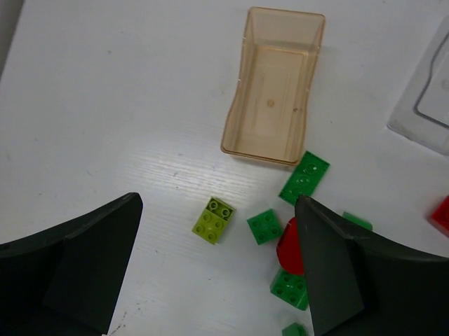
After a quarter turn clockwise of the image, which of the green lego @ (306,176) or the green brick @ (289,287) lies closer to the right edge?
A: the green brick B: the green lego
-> B
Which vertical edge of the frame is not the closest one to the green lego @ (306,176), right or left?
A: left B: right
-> A
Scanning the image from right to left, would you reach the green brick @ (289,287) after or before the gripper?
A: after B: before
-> B
